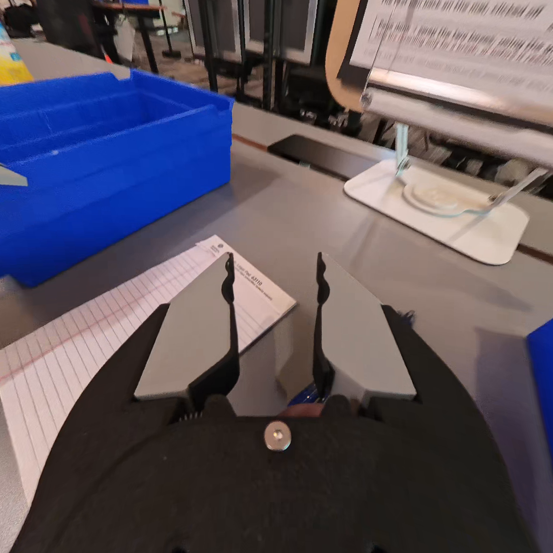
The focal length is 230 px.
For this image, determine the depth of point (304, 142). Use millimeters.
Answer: 467 millimeters
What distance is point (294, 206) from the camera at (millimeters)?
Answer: 322 millimeters
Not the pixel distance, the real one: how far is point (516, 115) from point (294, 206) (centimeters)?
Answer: 21.8 centimeters
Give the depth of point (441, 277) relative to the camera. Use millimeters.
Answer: 251 millimeters
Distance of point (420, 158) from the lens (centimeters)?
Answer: 225.3 centimeters
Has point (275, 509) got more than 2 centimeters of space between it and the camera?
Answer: Yes
